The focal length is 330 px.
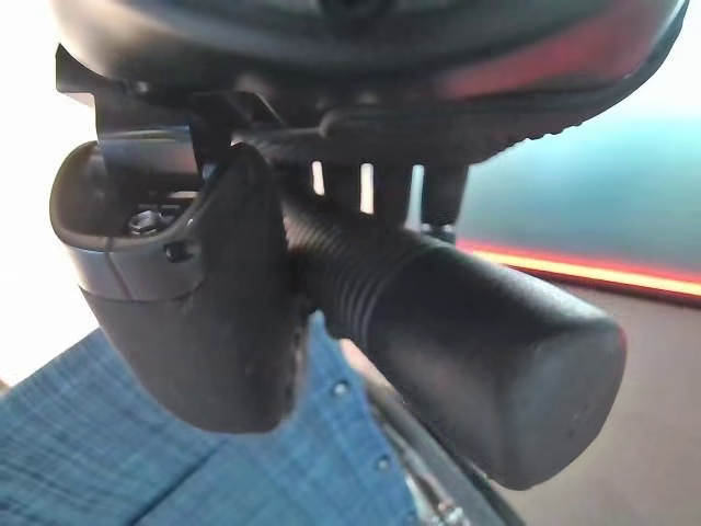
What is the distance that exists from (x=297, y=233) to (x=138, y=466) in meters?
0.114

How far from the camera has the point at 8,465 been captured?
0.104 metres

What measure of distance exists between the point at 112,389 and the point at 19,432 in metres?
0.027

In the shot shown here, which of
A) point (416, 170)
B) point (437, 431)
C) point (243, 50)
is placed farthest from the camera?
point (416, 170)

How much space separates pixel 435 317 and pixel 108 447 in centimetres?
12.7

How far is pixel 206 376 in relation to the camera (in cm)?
7.2

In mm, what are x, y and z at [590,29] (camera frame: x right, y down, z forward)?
(30, -30, 40)

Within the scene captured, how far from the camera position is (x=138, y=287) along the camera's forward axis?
57 mm

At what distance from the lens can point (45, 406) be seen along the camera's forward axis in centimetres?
10.2

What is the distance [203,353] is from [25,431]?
0.279 feet

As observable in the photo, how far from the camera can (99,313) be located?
0.062 m

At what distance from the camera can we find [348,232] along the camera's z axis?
83 mm

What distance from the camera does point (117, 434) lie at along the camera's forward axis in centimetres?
11.6

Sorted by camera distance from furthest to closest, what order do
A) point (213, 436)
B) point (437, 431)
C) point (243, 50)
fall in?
point (213, 436) > point (437, 431) > point (243, 50)

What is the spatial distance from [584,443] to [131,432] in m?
0.139

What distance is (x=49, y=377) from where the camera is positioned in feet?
0.340

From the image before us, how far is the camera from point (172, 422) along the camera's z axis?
12.9 cm

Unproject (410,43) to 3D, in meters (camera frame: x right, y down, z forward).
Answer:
(0.007, -0.029, 0.042)

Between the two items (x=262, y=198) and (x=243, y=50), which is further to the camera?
(x=262, y=198)

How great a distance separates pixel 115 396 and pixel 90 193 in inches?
3.34

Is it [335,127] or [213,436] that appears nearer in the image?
[335,127]

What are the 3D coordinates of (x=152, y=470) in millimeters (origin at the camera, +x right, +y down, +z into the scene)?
(-79, 79, 131)
